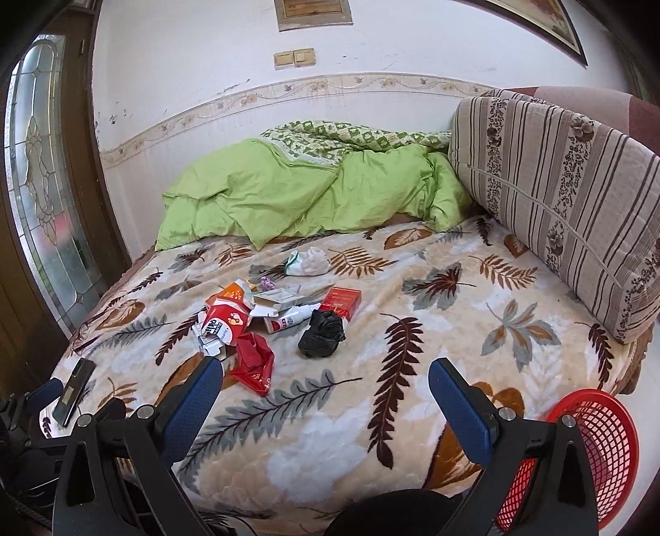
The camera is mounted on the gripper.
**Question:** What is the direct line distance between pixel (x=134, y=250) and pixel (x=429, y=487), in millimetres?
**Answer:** 1492

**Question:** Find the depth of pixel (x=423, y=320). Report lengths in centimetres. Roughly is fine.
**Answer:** 38

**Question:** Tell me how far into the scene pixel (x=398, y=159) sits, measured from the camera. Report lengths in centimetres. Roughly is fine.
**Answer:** 72

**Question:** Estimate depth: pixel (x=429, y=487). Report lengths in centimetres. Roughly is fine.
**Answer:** 18

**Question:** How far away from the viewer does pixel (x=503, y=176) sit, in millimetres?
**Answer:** 487

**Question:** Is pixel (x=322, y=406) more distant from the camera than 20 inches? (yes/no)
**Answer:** no

